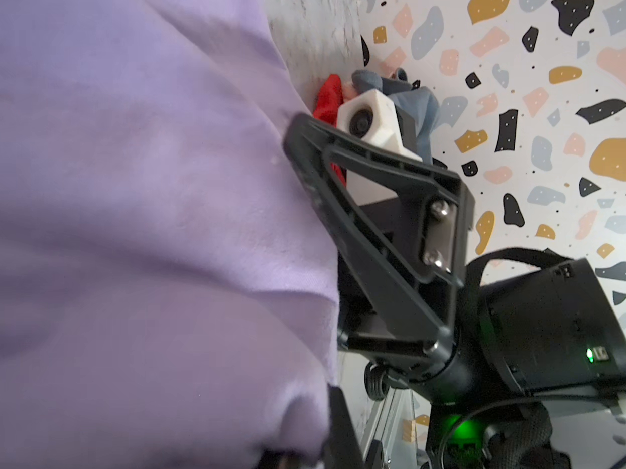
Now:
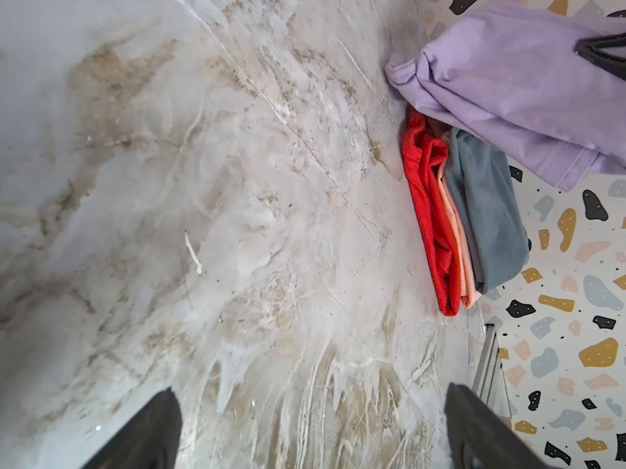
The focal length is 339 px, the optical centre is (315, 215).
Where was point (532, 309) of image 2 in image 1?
hidden
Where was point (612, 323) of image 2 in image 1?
hidden
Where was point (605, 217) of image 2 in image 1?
[521, 223]
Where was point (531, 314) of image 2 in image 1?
hidden
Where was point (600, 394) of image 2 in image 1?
hidden
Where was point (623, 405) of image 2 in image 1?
hidden
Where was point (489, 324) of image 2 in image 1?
hidden
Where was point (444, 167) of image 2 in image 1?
hidden
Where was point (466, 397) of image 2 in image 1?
on the gripper
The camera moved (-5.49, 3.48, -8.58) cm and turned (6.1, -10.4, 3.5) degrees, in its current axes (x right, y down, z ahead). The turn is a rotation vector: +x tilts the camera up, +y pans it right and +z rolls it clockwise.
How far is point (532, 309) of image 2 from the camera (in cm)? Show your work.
In image 1: hidden, so can't triangulate
Depth ~ 58.8 cm
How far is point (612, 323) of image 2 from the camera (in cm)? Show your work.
In image 1: hidden, so can't triangulate
Depth ~ 53.5 cm
